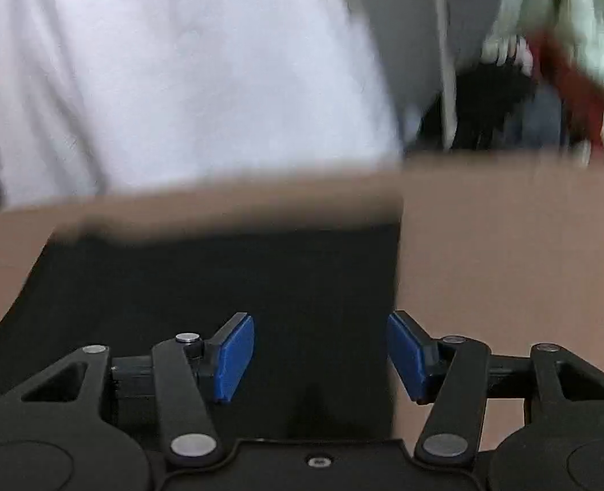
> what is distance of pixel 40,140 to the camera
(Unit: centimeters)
75.7 centimetres
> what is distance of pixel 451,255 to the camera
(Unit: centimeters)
35.5 centimetres
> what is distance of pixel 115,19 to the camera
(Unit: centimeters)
58.0 centimetres
